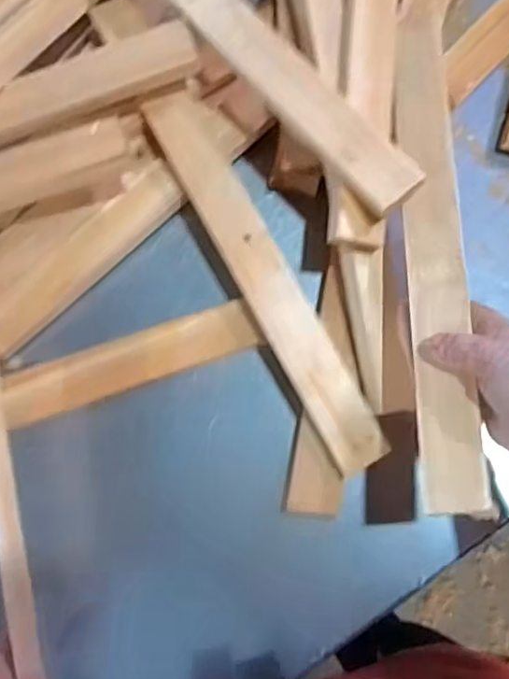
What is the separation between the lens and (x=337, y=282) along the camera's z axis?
621 millimetres

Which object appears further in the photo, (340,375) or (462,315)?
(340,375)

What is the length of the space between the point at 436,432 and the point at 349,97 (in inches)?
12.89

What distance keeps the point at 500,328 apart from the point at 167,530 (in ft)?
1.190

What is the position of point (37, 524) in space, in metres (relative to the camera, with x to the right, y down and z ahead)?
(-0.203, 0.174, 0.602)

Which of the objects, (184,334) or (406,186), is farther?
(184,334)

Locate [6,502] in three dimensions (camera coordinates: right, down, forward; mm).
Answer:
(-200, 131, 519)

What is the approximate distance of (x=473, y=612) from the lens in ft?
4.261

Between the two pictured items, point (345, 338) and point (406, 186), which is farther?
point (345, 338)

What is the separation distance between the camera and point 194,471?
24.49 inches

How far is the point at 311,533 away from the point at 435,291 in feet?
0.837

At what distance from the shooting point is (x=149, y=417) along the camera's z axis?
2.066ft

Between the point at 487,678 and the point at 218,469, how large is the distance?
0.342 m

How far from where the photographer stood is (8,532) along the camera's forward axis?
51.3cm

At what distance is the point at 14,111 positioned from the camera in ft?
2.052

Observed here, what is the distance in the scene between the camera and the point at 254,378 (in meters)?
0.622

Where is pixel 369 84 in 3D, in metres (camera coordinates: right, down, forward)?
(0.112, -0.248, 0.609)

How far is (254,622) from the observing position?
0.582 meters

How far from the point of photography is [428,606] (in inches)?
51.85

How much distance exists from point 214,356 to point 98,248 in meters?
0.164

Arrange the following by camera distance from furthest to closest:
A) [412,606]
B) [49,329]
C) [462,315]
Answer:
[412,606] → [49,329] → [462,315]

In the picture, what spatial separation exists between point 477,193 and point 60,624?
59.8 centimetres

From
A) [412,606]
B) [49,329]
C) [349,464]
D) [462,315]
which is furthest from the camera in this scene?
[412,606]
